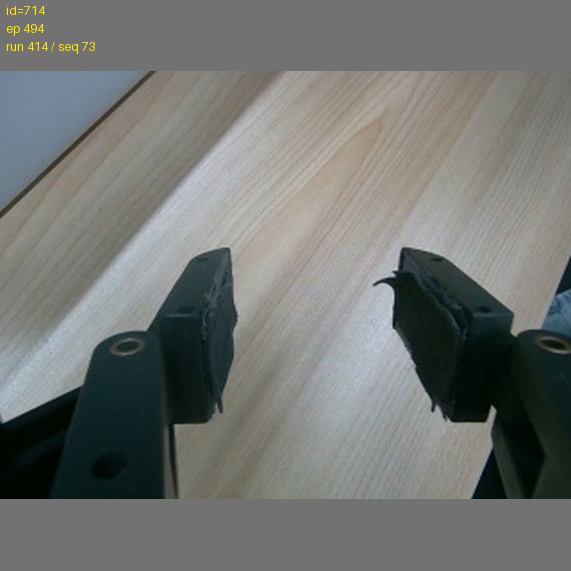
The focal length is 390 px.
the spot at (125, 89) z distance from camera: 16.9 centimeters
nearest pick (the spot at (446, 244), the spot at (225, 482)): the spot at (225, 482)
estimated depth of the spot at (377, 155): 19.2 centimeters
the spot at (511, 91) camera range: 22.0 centimeters
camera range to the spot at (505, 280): 18.7 centimeters
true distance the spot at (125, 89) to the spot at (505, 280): 19.7 centimeters
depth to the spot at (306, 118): 19.0 centimeters
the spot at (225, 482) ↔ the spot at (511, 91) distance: 25.1 centimeters
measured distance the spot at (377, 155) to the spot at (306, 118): 4.0 centimeters
